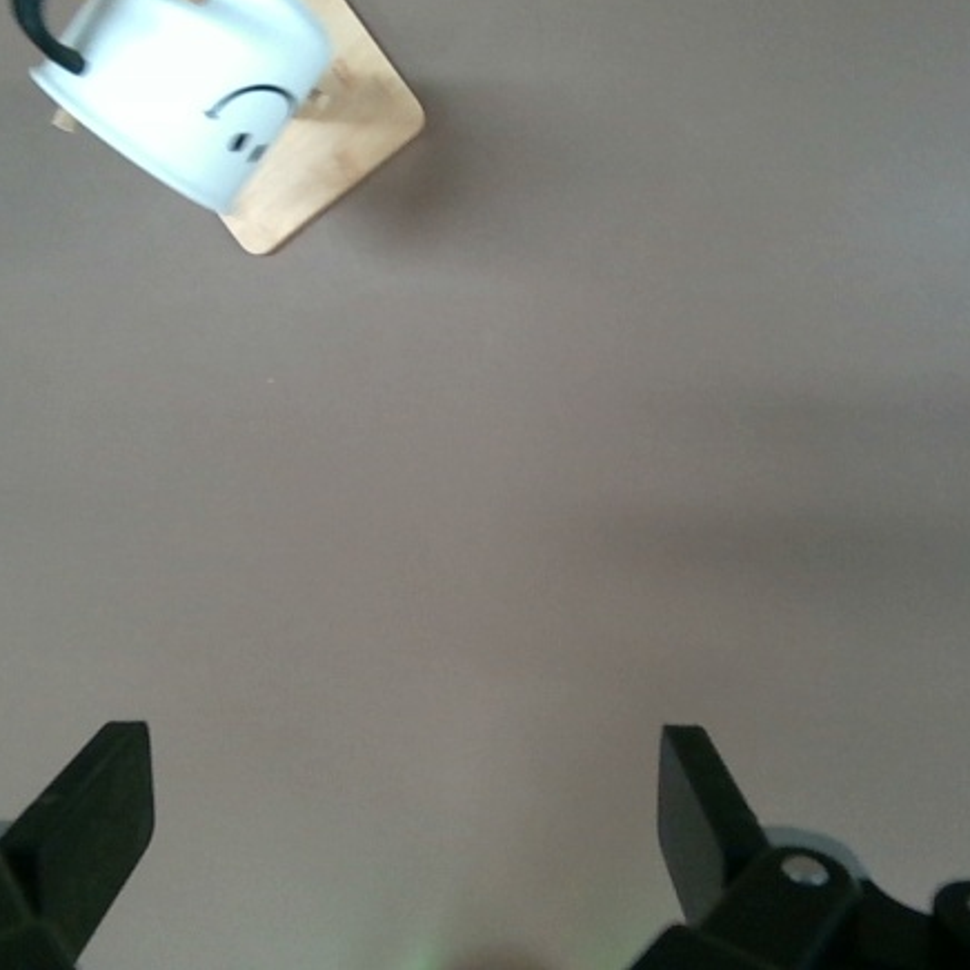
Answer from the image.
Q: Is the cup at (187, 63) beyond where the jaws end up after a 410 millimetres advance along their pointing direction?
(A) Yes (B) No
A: (B)
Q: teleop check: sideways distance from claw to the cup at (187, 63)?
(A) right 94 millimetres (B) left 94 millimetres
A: (B)
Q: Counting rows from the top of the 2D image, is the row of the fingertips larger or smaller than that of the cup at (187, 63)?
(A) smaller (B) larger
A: (B)
